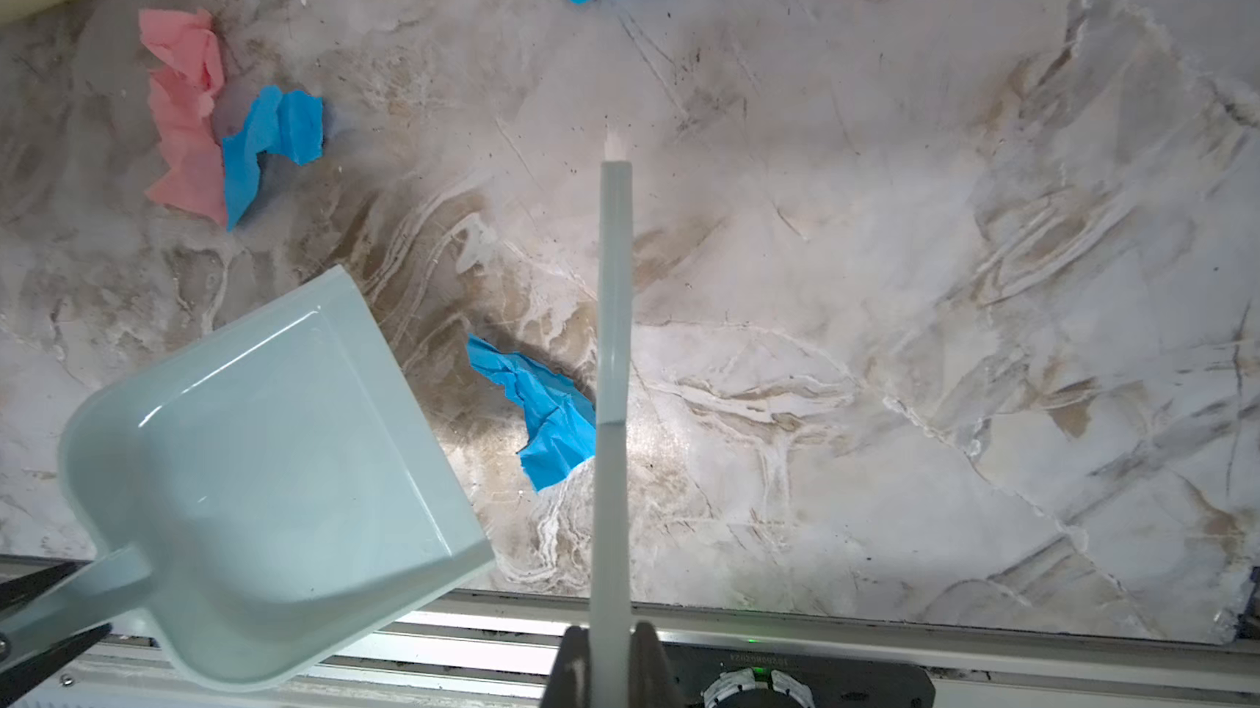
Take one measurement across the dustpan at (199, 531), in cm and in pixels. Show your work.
Actual span ≈ 12.2 cm
Edges: (120, 382), (278, 681)
Apparent span = √((278 − 120)² + (681 − 382)²) = 338 px
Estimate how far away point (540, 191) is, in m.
0.243
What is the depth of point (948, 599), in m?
0.277
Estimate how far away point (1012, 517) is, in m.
0.262
